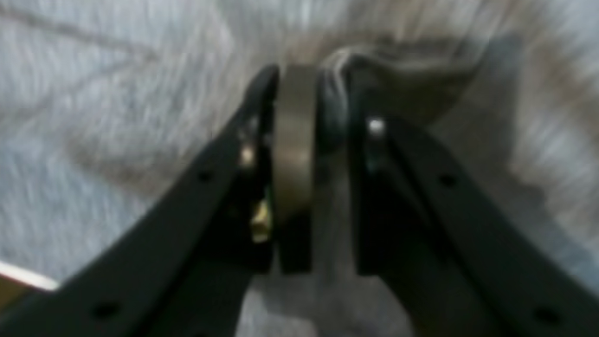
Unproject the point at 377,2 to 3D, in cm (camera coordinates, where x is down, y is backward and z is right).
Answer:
(-4.3, -12.0, 2.1)

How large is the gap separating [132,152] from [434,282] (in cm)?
12.2

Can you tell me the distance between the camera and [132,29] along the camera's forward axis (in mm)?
147

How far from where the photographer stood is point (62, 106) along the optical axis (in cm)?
16.8

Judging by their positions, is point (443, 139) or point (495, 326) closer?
point (495, 326)

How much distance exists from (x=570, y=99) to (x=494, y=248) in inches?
2.74

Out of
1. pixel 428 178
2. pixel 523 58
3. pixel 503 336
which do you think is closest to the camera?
pixel 503 336

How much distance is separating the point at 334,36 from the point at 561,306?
0.091 meters

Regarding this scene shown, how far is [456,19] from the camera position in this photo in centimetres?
11.6

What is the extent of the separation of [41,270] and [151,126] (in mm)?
97

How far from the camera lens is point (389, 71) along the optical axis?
0.126 m

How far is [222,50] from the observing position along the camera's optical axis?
140mm

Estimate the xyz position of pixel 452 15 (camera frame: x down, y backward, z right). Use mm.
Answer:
(-39, -116, 39)

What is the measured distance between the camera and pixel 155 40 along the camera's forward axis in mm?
146

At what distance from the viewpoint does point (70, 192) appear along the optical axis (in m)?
0.183

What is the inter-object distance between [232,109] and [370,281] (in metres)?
0.072

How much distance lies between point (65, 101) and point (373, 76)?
10.8 cm

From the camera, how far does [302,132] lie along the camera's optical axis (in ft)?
0.306

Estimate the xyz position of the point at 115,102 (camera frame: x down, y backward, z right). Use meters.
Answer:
(-0.022, -0.160, -0.061)

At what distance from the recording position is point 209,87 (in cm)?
14.7

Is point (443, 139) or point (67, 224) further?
point (67, 224)

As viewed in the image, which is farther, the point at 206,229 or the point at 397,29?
the point at 397,29

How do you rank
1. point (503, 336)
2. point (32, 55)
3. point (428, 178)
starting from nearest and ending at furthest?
point (503, 336) < point (428, 178) < point (32, 55)
